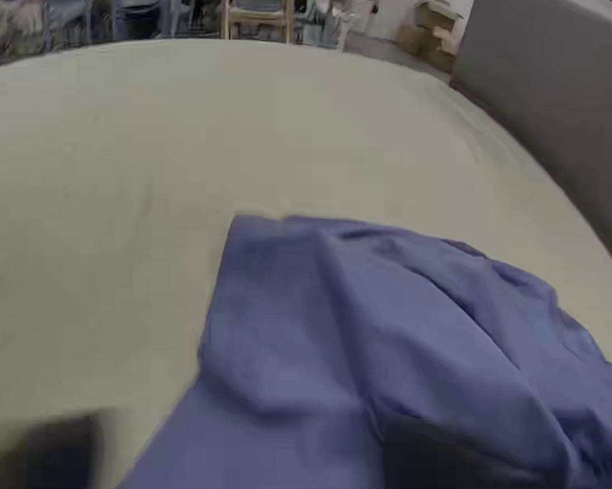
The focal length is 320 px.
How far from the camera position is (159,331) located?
0.22 meters

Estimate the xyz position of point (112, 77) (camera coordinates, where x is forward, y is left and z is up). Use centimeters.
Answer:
(57.5, 42.0, 40.3)

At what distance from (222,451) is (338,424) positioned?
0.263 ft

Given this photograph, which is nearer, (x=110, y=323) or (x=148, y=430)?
(x=148, y=430)

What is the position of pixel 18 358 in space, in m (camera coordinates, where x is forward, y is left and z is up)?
(0.166, 0.223, -0.088)

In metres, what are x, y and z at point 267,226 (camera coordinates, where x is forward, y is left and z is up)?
(0.309, 0.037, 0.018)

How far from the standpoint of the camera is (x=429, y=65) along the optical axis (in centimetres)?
441.2

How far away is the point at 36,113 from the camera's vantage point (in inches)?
16.90

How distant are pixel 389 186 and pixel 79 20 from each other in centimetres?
346.1

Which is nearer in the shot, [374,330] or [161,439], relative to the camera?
[161,439]

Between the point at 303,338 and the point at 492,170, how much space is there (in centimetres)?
56.0

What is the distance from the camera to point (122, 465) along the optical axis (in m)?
0.15

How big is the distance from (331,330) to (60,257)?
26.0 cm

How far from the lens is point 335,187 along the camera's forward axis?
15.73 inches

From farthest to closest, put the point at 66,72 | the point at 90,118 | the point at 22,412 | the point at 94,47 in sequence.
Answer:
the point at 94,47, the point at 66,72, the point at 90,118, the point at 22,412

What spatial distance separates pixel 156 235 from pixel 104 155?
0.609ft

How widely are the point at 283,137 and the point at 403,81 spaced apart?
0.65m

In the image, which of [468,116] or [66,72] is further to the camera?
[468,116]

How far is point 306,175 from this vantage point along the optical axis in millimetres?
403

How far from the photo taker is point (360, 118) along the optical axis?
0.58m

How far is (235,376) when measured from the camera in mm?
201

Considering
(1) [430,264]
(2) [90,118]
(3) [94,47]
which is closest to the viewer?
(1) [430,264]

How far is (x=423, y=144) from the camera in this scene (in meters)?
0.56
